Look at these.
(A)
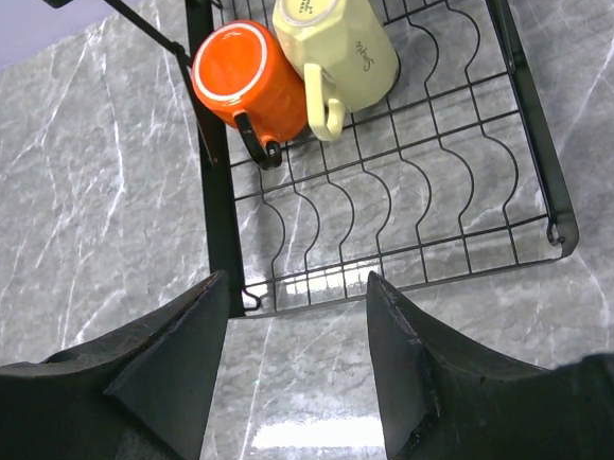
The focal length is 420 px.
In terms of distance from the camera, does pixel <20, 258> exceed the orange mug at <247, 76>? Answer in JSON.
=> {"result": true}
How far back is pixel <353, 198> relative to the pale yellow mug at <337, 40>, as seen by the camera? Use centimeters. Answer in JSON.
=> {"result_cm": 10.3}
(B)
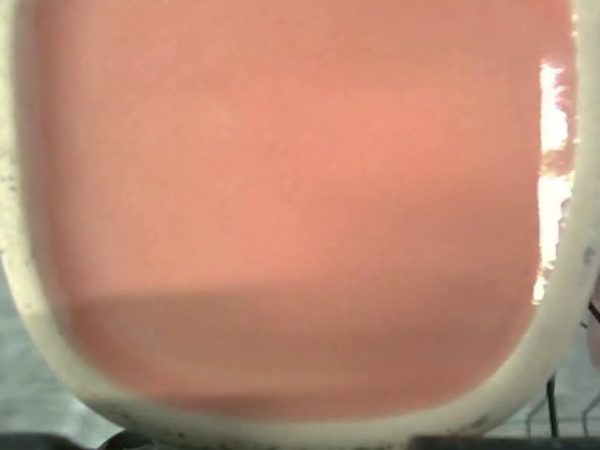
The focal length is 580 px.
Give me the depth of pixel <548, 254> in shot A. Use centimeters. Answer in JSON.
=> {"result_cm": 33.4}
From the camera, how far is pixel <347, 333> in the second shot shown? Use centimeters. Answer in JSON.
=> {"result_cm": 6.9}
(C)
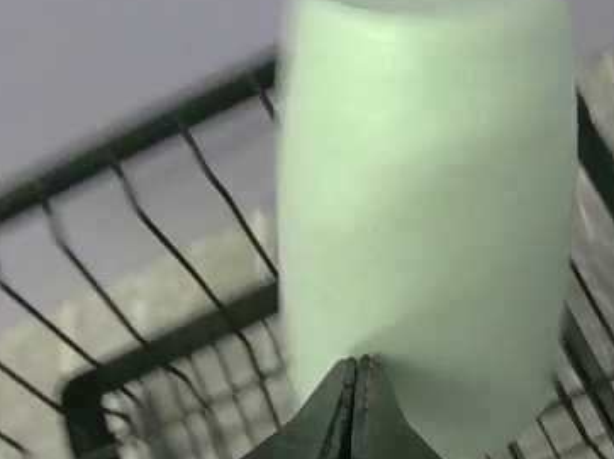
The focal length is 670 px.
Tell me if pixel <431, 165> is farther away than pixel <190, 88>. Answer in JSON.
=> {"result": false}
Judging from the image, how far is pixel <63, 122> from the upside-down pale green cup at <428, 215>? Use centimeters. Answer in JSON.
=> {"result_cm": 25.0}
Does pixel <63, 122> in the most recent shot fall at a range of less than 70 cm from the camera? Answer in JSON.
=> {"result": true}
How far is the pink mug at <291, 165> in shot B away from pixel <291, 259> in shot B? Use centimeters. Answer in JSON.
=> {"result_cm": 1.2}
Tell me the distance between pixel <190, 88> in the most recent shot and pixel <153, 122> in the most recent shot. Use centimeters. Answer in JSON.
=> {"result_cm": 13.4}
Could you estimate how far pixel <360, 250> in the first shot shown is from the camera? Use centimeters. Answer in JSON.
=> {"result_cm": 39.5}
